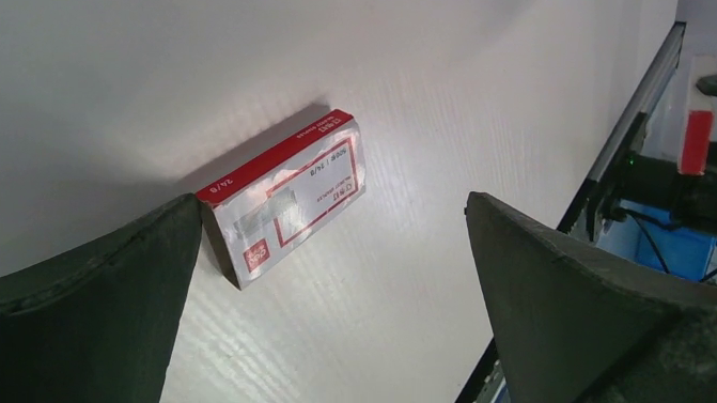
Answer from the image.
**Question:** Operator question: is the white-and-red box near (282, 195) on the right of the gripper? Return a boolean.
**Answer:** false

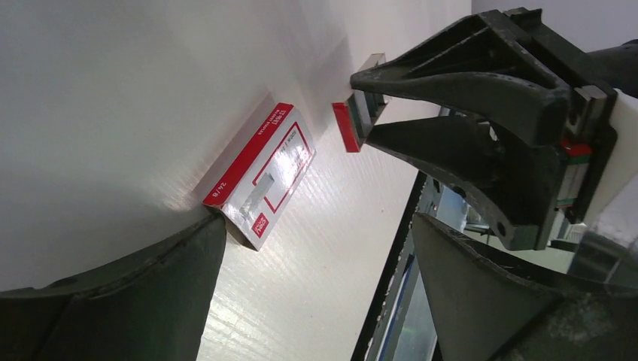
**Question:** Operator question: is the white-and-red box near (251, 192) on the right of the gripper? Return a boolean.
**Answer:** false

